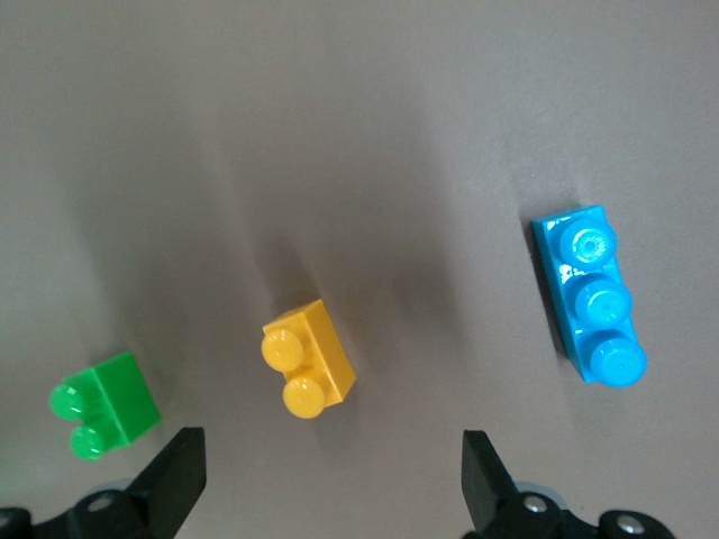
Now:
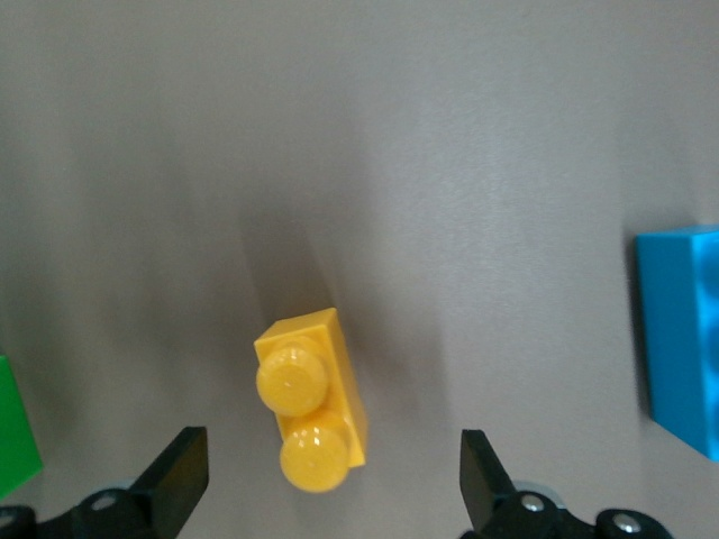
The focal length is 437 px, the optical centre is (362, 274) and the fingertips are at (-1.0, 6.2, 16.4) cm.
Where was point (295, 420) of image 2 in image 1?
[292, 375]
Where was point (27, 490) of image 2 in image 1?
[155, 434]
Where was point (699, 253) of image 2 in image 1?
[548, 234]
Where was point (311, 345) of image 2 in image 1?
[295, 327]
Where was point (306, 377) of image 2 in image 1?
[290, 348]
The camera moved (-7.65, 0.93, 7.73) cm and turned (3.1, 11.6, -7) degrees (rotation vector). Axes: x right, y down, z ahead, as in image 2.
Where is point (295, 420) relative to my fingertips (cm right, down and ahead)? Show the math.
In image 1: (292, 375)
Lens distortion: small
Without the rotation = (292, 375) rotated by (-3.1, -11.6, 7) degrees = (181, 391)
Parallax in x = 181 - 295 = -114 px
Pixels from centre = 181 - 362 = -181 px
Depth = (focal length · move right - pixels from centre · move ahead) / parallax = (437 · (-7.65) - (-181) · 7.73) / (-114) = (-3343.05 - (-1399.13)) / (-114) = -1943.92 / (-114) = 17.1 cm
Right of the camera = (x - centre x) · depth / focal length = (295 - 362) · 17.1 / 437 = -2.6 cm
Down from the camera = (y - centre y) · depth / focal length = (420 - 274) · 17.1 / 437 = 5.7 cm
Offset = (right, down, depth) - fingertips = (-2.6, 5.7, 17.1) - (-1.0, 6.2, 16.4) = (-1.6, -0.5, 0.7) cm
Between the fingers? maybe
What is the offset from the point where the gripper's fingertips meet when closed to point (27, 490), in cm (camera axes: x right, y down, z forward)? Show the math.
In image 1: (155, 434)
Lens distortion: small
Without the rotation = (155, 434) rotated by (-3.1, -11.6, 7) degrees = (3, 449)
Parallax in y = 449 - 490 = -41 px
Pixels from centre = 449 - 274 = 175 px
Depth = (focal length · move down - pixels from centre · move ahead) / parallax = (437 · 0.93 - 175 · 7.73) / (-41) = (406.41 - 1352.75) / (-41) = -946.34 / (-41) = 23.1 cm
Right of the camera ≈ -17.9 cm
Down from the camera ≈ 11.6 cm
Offset = (right, down, depth) - fingertips = (-17.9, 11.6, 23.1) - (-1.0, 6.2, 16.4) = (-16.9, 5.4, 6.7) cm
Between the fingers? no
